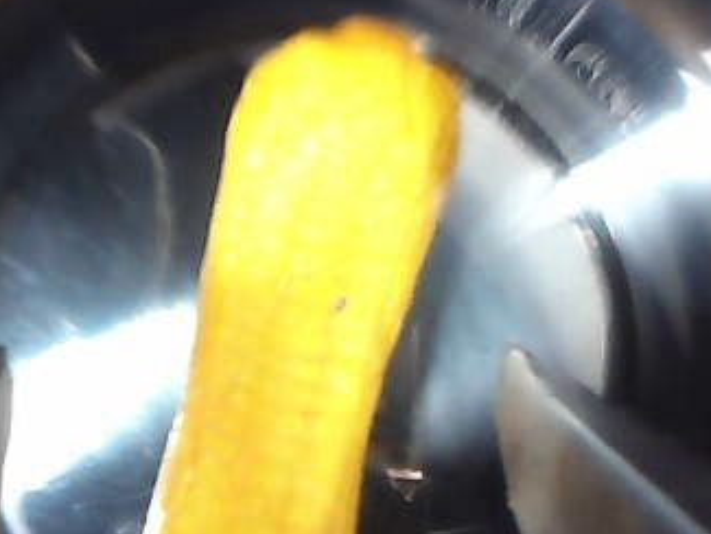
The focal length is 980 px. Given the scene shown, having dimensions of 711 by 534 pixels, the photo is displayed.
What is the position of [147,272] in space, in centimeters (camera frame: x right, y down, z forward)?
(-4.4, 0.1, 20.5)

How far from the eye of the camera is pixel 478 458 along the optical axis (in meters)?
0.21

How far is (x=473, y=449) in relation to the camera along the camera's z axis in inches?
8.09

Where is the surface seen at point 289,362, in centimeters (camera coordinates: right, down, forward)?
(-1.0, 1.5, 15.2)

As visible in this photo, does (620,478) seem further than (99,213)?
No

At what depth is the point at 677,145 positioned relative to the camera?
0.18 m

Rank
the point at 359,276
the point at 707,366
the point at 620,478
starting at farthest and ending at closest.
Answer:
the point at 707,366 > the point at 359,276 > the point at 620,478

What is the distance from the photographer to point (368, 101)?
0.15 m

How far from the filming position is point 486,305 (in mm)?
206

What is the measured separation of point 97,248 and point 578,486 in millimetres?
126

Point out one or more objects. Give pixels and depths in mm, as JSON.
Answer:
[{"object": "corn", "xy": [305, 357], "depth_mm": 152}]

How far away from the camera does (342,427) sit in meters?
0.15

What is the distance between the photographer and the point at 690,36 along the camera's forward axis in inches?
6.43

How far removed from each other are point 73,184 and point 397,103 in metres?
0.08

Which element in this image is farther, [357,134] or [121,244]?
[121,244]

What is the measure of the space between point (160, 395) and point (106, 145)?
54 millimetres

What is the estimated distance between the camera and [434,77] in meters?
0.16
